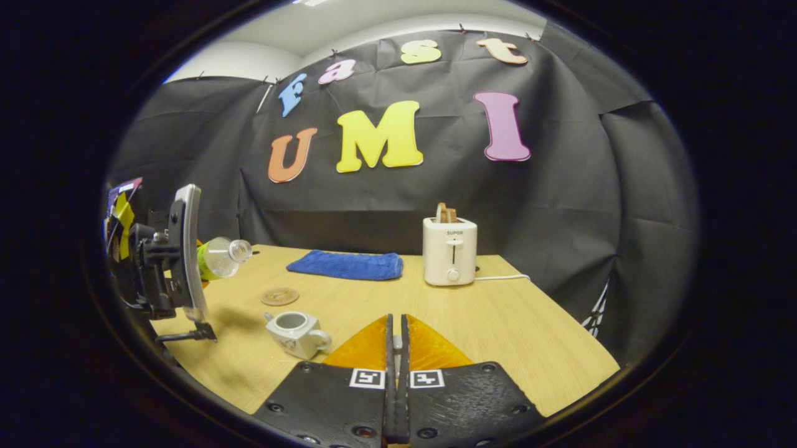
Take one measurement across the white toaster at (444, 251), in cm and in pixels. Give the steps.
Real size ~ 12.7 cm
Opposite edges: (422, 251), (476, 251)
Size in the image = 476 - 422 = 54 px
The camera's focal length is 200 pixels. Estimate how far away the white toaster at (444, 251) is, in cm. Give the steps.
Distance = focal length * real size / size in the image = 200 * 12.7 / 54 = 47.0 cm
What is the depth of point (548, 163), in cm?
48.7
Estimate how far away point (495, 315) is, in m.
0.30
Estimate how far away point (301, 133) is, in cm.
79.8
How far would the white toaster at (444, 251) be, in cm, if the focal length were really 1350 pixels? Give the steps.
Distance = focal length * real size / size in the image = 1350 * 12.7 / 54 = 317.5 cm
